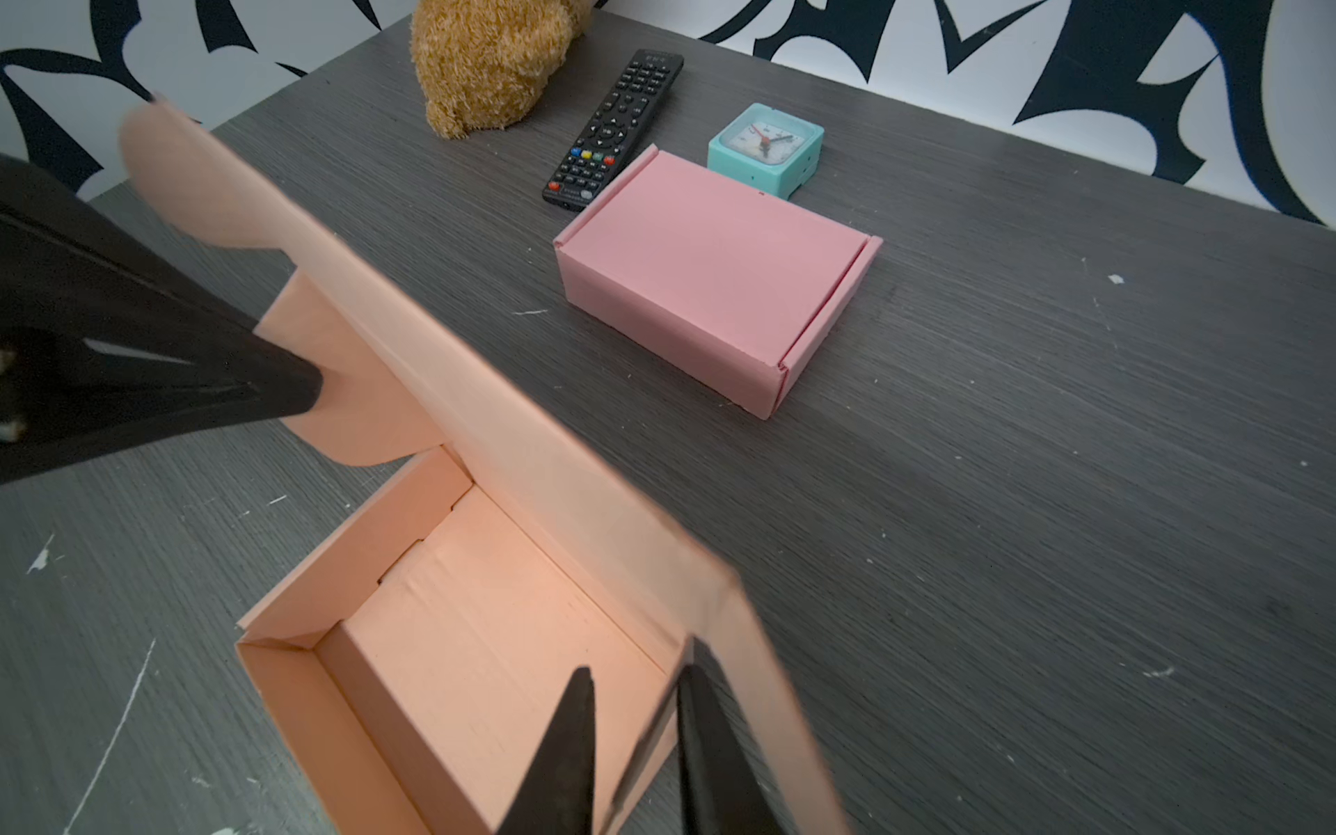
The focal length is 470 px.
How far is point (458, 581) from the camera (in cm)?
22.6
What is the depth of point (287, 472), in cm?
26.6
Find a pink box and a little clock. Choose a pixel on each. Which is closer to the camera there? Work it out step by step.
Pink box: at (721, 273), depth: about 25.1 cm
Little clock: at (767, 149), depth: about 32.0 cm
Comparison: 25.1 < 32.0
Answer: pink box
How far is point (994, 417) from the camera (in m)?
0.244
